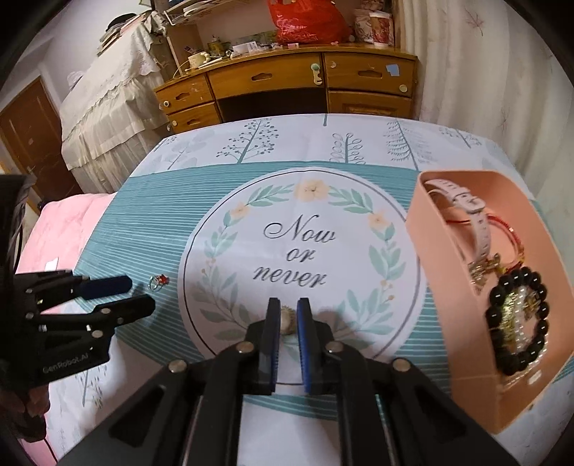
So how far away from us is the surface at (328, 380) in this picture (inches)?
approximately 2.6 in
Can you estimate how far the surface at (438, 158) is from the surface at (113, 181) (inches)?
approximately 73.2 in
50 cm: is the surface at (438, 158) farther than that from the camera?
no
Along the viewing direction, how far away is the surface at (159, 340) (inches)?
approximately 5.6 in
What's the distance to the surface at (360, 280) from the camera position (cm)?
approximately 14.6 cm
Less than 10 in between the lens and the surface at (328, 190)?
yes
